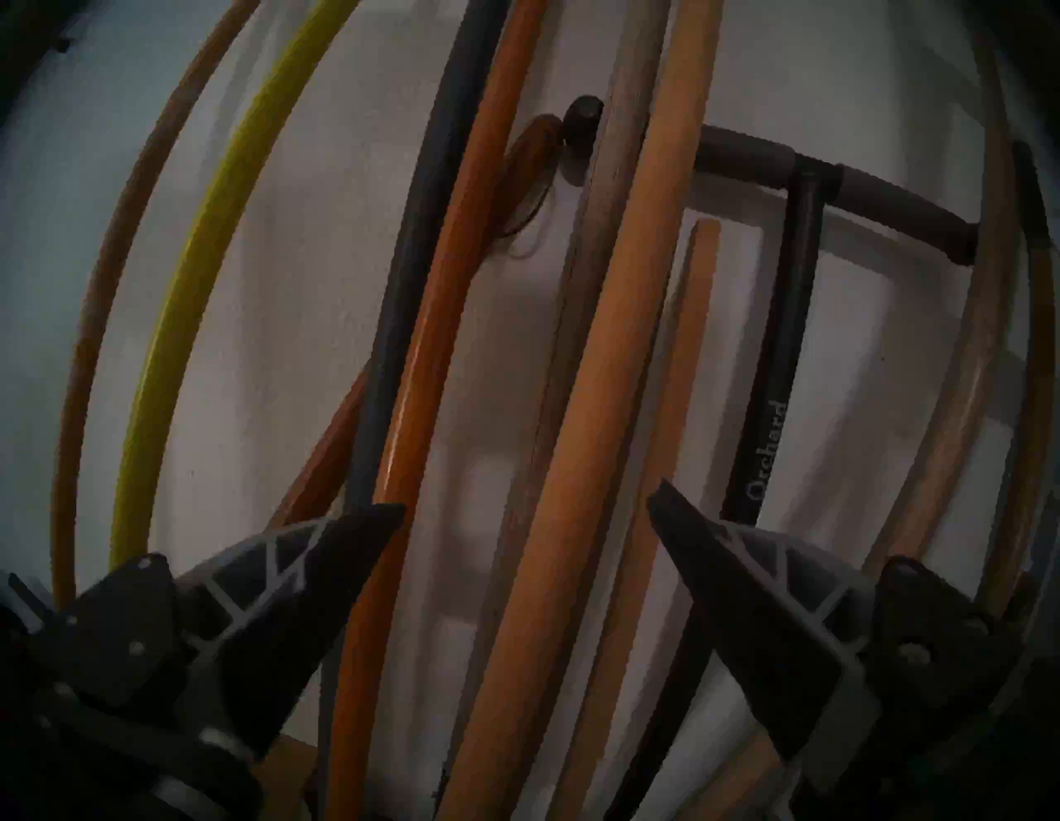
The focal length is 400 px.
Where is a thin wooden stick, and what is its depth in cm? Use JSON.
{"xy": [465, 226], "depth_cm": 21.1}
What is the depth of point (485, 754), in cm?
17.8
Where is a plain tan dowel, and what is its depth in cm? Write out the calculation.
Pixel: (535, 620)
Opposite edges: (567, 407), (627, 424)
Span in pixels = sqrt((627 - 567)**2 + (424 - 407)**2) = 62 px
Real span ~ 3.1 cm
Depth = focal length * real span / span in pixels = 400 * 3.1 / 62 = 20.0 cm
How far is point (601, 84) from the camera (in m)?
0.307
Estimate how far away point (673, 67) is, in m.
0.212
